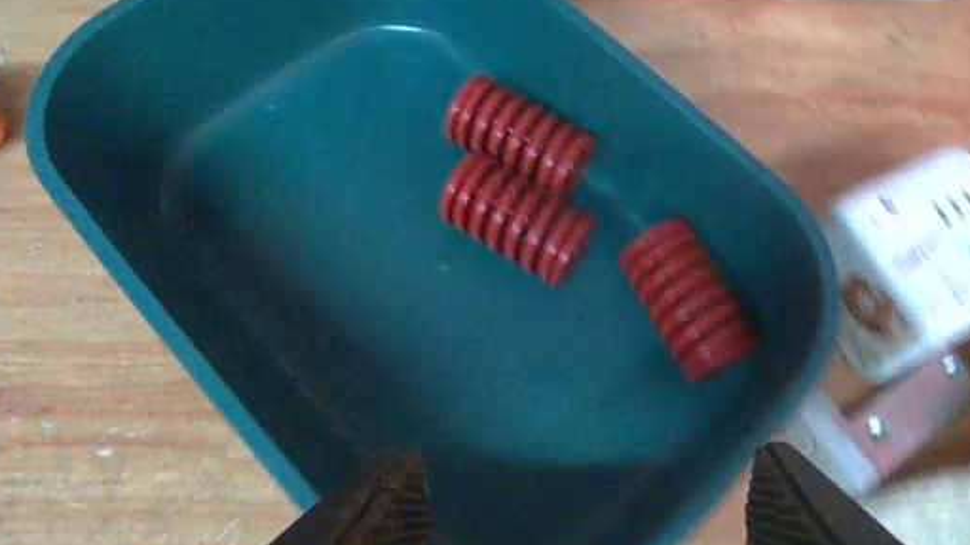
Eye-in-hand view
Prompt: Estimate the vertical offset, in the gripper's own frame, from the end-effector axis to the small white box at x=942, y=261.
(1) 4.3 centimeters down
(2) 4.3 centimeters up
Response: 1

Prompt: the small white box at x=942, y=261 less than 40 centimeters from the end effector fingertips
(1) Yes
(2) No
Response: 1

